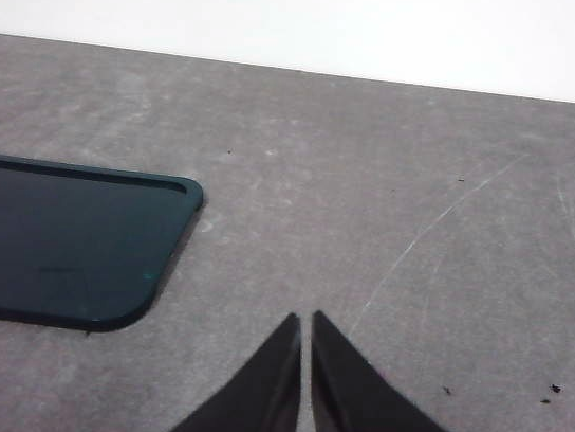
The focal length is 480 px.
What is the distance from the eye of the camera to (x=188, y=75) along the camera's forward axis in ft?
2.098

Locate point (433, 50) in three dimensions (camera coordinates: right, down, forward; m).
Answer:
(0.207, -0.234, 0.667)

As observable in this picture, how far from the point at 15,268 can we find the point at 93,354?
0.088 meters

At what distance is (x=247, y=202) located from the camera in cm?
39.1

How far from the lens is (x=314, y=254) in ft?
1.120

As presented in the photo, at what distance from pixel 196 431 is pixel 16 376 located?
211 mm

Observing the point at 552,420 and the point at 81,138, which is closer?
the point at 552,420

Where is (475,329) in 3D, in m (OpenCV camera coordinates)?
(0.115, 0.070, 0.291)

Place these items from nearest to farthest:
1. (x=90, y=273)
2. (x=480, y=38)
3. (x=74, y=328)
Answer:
(x=74, y=328) < (x=90, y=273) < (x=480, y=38)

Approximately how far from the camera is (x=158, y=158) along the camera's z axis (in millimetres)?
441

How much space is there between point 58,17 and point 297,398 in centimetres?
74.6

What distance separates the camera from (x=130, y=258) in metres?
0.315

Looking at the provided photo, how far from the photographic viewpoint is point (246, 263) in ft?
1.073

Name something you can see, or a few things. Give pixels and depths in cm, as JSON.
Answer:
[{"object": "dark tray", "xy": [62, 236], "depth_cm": 33.0}]

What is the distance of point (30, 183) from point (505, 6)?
607mm

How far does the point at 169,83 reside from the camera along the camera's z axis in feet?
1.997

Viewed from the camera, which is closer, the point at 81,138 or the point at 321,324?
the point at 321,324

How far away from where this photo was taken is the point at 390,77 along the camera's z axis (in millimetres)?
693
